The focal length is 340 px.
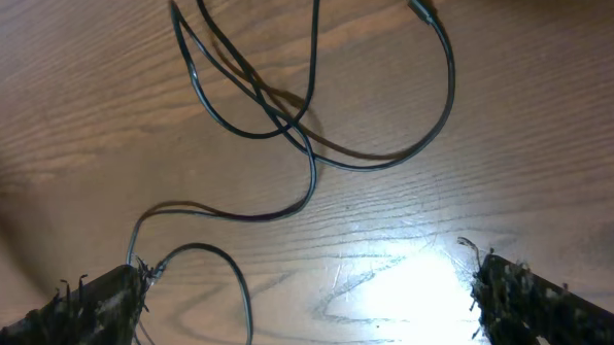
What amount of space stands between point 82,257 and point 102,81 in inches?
9.28

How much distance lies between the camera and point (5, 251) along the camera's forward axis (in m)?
0.49

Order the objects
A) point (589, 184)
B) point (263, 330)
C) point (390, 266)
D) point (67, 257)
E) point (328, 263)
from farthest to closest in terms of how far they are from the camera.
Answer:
point (67, 257) > point (263, 330) > point (328, 263) > point (390, 266) > point (589, 184)

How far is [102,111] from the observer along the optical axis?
37.5cm

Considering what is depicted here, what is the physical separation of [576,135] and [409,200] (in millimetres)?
120

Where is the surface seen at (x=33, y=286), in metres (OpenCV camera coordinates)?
(-0.409, 0.170, 0.486)

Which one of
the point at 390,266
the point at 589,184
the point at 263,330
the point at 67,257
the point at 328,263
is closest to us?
the point at 589,184

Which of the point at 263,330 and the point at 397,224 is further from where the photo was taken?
the point at 263,330

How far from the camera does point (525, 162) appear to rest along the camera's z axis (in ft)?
0.80

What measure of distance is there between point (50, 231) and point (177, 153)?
0.26 metres

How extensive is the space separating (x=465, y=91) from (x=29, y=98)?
0.50 m

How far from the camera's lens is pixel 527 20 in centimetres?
22.8

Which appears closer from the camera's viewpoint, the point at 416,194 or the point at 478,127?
the point at 478,127

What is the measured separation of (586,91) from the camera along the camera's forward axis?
8.83 inches

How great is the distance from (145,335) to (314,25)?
420 mm

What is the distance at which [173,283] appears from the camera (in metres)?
0.39

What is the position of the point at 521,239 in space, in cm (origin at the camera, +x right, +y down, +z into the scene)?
(16.2, 5.1, 25.4)

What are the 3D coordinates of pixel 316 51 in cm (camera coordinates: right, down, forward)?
(0.8, -10.2, 28.0)

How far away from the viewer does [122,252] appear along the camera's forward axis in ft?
1.33

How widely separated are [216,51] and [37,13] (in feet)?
0.83

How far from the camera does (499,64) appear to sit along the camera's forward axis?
238 millimetres

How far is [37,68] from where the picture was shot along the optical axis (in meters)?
0.40

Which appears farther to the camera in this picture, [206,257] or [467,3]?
[206,257]
